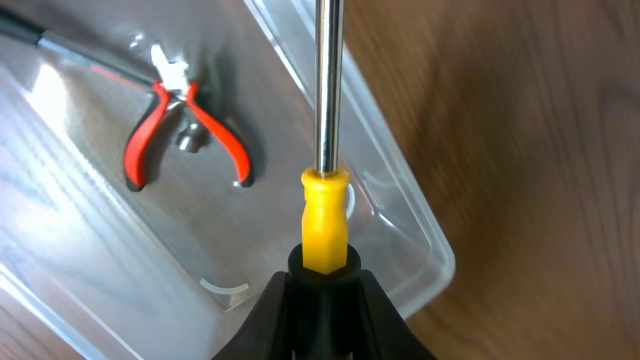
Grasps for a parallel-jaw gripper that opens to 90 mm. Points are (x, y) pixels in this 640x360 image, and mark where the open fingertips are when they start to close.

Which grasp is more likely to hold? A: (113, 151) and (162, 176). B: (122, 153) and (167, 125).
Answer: A

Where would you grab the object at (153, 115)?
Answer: [[117, 129], [171, 148]]

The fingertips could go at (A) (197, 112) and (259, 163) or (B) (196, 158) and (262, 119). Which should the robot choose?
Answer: B

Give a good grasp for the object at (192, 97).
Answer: [[205, 147], [248, 124]]

